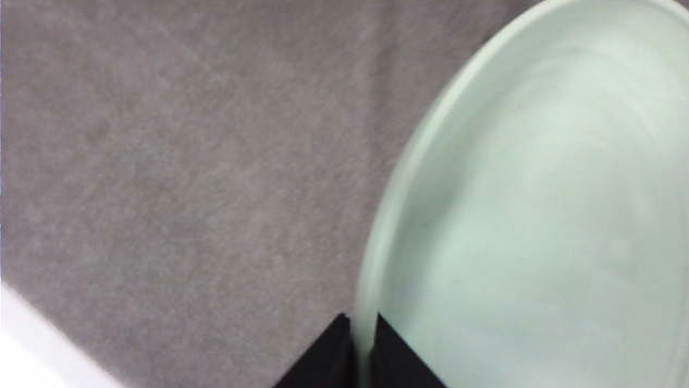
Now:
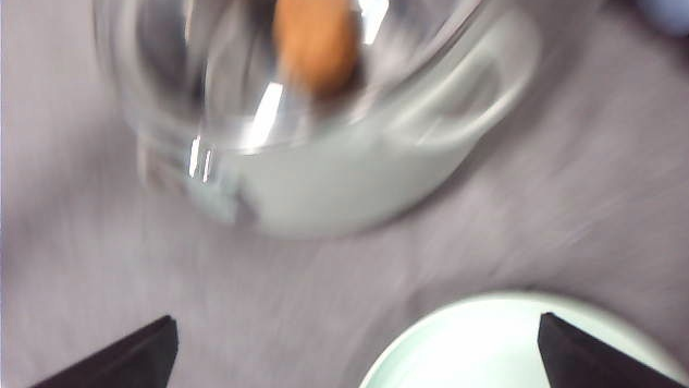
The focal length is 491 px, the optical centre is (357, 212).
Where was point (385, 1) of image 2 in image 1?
out of view
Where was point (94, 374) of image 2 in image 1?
on the gripper
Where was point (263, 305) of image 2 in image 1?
[181, 26]
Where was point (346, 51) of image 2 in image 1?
out of view
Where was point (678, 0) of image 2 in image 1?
out of view
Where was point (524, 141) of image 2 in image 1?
out of view
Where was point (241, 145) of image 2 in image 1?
out of view
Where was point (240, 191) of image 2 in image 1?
out of view
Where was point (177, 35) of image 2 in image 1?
out of view
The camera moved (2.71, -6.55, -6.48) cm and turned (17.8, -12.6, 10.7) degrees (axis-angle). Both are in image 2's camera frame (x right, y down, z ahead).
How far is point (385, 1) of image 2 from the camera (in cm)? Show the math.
In image 1: out of view, so can't triangulate
Depth ≈ 37.4 cm
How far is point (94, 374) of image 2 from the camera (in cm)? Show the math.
In image 1: it moves with the camera, so can't triangulate
Depth ≈ 8.2 cm
